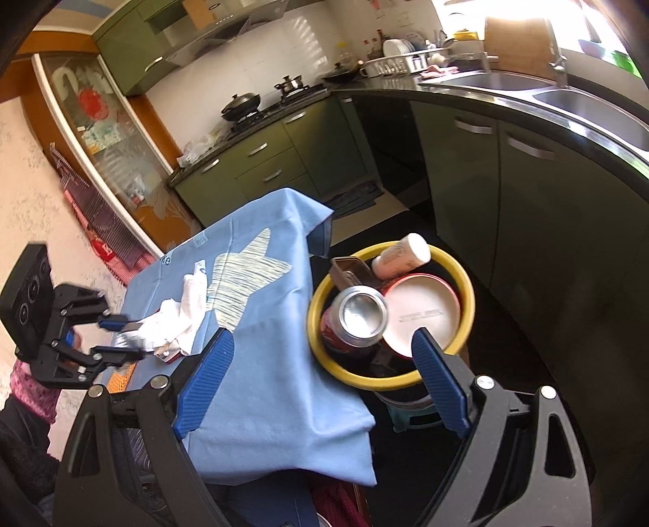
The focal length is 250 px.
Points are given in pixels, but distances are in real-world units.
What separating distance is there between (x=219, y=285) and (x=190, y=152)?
166.1 cm

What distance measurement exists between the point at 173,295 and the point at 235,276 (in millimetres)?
198

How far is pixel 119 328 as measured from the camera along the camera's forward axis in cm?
17.8

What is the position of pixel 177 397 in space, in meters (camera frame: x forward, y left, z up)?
(0.065, 0.048, -0.044)

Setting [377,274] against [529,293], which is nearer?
[377,274]

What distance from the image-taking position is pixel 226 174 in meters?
1.54

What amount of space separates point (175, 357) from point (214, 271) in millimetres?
195

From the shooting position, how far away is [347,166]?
1.70 m

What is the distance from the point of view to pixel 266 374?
0.27 meters

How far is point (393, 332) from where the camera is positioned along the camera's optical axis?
28.8 cm

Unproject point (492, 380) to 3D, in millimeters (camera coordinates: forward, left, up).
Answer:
(65, -59, -40)

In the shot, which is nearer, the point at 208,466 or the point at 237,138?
the point at 208,466

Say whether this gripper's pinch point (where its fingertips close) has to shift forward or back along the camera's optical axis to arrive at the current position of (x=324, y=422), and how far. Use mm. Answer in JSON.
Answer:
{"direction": "forward", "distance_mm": 90}

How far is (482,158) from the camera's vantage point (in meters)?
0.52

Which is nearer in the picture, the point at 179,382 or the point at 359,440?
the point at 179,382

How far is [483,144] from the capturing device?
1.567 ft

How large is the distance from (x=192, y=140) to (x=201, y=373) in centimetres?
209.2

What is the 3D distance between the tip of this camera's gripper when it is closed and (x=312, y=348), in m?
0.17

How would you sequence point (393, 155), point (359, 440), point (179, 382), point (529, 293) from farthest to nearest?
1. point (393, 155)
2. point (529, 293)
3. point (359, 440)
4. point (179, 382)

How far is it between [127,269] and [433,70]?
180.1cm

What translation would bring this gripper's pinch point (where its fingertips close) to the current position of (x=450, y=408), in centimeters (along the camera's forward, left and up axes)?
(-6.2, -4.3, -1.2)

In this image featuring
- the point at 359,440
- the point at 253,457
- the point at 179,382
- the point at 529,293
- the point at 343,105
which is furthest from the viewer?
the point at 343,105

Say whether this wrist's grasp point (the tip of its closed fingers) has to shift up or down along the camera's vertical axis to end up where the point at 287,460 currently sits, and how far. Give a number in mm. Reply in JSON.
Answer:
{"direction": "down", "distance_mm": 153}

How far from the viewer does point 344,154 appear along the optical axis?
5.374ft

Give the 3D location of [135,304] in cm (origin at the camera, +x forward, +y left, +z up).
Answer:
(55.8, 53.1, -11.0)

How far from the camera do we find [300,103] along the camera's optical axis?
135.8 centimetres

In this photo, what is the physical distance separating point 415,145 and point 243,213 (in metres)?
0.71
